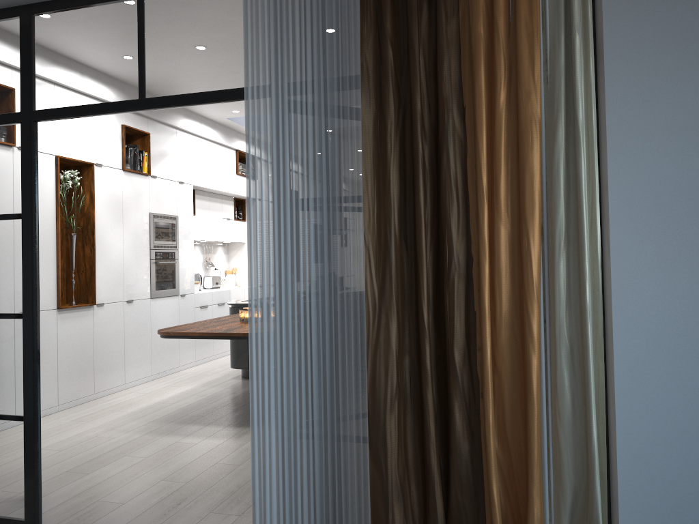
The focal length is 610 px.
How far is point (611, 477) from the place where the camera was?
228 centimetres

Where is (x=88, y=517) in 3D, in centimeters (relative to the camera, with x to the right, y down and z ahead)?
(-140, 145, 324)

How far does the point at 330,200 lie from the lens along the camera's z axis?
7.77ft

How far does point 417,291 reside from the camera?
2.19 meters

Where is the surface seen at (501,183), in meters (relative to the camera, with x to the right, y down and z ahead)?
(0.54, -0.22, 2.15)

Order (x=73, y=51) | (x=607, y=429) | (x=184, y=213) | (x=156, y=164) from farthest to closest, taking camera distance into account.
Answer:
(x=184, y=213)
(x=156, y=164)
(x=73, y=51)
(x=607, y=429)

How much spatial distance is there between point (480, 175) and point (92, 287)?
16.6 feet

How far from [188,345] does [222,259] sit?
2.31 meters

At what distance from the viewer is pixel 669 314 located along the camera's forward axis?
81.8 inches

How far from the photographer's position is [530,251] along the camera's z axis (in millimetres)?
2077

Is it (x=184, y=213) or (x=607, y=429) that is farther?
(x=184, y=213)

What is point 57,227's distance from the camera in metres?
5.65

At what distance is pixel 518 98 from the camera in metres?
2.13

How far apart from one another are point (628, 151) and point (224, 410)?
441 centimetres

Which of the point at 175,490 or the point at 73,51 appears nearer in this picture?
the point at 73,51

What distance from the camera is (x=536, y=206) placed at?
2.09 m

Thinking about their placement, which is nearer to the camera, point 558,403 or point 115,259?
point 558,403

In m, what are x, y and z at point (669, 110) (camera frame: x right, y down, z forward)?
(1.11, -0.47, 2.09)

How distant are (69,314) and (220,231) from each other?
3574 millimetres

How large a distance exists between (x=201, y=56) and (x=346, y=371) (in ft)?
5.31

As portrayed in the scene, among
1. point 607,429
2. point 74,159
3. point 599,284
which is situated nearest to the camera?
point 599,284

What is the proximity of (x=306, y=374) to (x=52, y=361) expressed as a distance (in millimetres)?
4094

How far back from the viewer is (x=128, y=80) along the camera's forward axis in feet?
9.68
